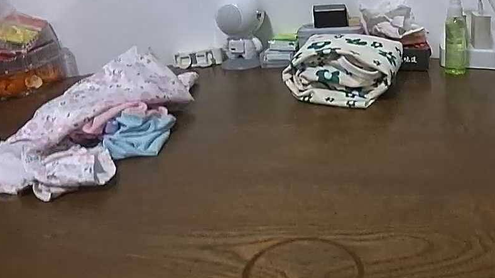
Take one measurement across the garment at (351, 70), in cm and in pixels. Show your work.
Actual span ~ 12.9 cm
Edges: (291, 61), (393, 77)
Apparent span = sqrt((393 - 291)**2 + (77 - 61)**2) = 103 px
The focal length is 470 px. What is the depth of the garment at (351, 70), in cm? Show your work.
Distance = focal length * actual span / apparent span = 470 * 12.9 / 103 = 58.9 cm
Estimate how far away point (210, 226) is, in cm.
35.0
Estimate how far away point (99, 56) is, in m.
0.924
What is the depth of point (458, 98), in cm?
54.7
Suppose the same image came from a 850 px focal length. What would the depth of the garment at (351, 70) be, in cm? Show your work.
Distance = focal length * actual span / apparent span = 850 * 12.9 / 103 = 106.5 cm
